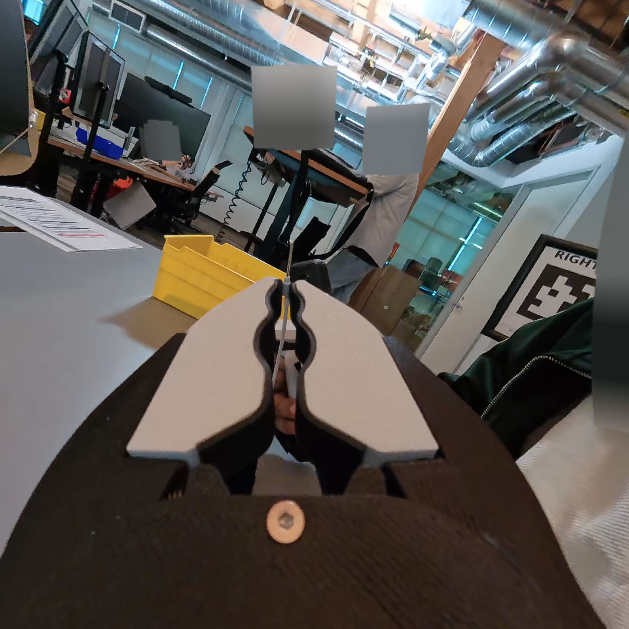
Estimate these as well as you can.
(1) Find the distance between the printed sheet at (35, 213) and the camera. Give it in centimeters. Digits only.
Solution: 56.3
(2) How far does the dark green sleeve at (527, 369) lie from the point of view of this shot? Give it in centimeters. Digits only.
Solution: 32.7
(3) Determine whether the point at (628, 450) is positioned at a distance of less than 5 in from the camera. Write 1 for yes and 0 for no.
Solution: 0
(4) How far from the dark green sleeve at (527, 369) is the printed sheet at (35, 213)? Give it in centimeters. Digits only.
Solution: 81.7
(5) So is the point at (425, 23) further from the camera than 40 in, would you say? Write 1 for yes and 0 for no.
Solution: 1
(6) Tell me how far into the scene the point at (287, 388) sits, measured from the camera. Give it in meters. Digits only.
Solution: 0.305
